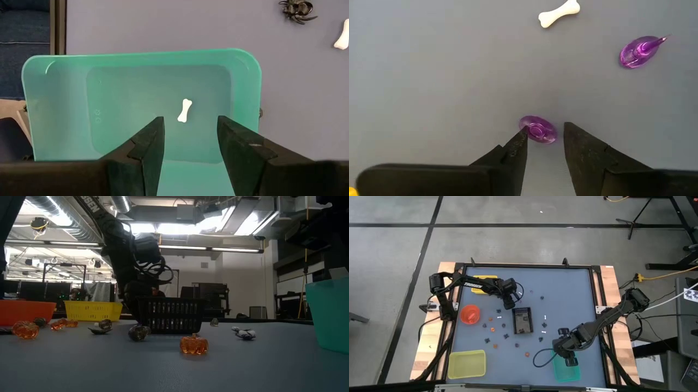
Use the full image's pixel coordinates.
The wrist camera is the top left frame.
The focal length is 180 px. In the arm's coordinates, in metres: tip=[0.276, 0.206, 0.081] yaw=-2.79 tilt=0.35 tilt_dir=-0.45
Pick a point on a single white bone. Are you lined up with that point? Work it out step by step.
Single white bone: at (185, 110)
Where the gripper would land: (202, 107)
Error right in the picture: about -0.018 m
Error up in the picture: about -0.004 m
Picture right, in the arm's axes = (cos(yaw), sin(yaw)) = (cos(-2.79), sin(-2.79)) = (-0.939, -0.344)
Picture up, in the arm's axes = (-sin(yaw), cos(yaw)) = (0.344, -0.939)
Move = error right * picture right + error up * picture up = -0.018 * (-0.939, -0.344) + (-0.004) * (0.344, -0.939) = (0.016, 0.010) m
New position = tip + move = (0.276, 0.206) + (0.016, 0.010) = (0.292, 0.216) m
Length of the move = sqrt(0.016^2 + 0.010^2) = 0.019 m
Lined up (within 0.02 m)? 0.019 < 0.02, so yes
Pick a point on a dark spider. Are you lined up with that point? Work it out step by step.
Dark spider: at (297, 8)
Where the gripper would land: (202, 107)
Error right in the picture: about 0.082 m
Error up in the picture: about 0.092 m
Picture right, in the arm's axes = (cos(yaw), sin(yaw)) = (cos(-2.79), sin(-2.79)) = (-0.939, -0.344)
Picture up, in the arm's axes = (-sin(yaw), cos(yaw)) = (0.344, -0.939)
Move = error right * picture right + error up * picture up = 0.082 * (-0.939, -0.344) + 0.092 * (0.344, -0.939) = (-0.045, -0.115) m
New position = tip + move = (0.276, 0.206) + (-0.045, -0.115) = (0.231, 0.091) m
Length of the move = sqrt((-0.045)^2 + (-0.115)^2) = 0.123 m
Lined up (within 0.02 m)? 0.123 >= 0.02, so no
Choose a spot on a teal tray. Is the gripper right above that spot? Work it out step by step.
Teal tray: at (60, 93)
Where the gripper would land: (202, 107)
Error right in the picture: about -0.150 m
Error up in the picture: about 0.013 m
Picture right, in the arm's axes = (cos(yaw), sin(yaw)) = (cos(-2.79), sin(-2.79)) = (-0.939, -0.344)
Picture up, in the arm's axes = (-sin(yaw), cos(yaw)) = (0.344, -0.939)
Move = error right * picture right + error up * picture up = -0.150 * (-0.939, -0.344) + 0.013 * (0.344, -0.939) = (0.145, 0.039) m
New position = tip + move = (0.276, 0.206) + (0.145, 0.039) = (0.421, 0.245) m
Length of the move = sqrt(0.145^2 + 0.039^2) = 0.150 m
Lined up (within 0.02 m)? 0.150 >= 0.02, so no
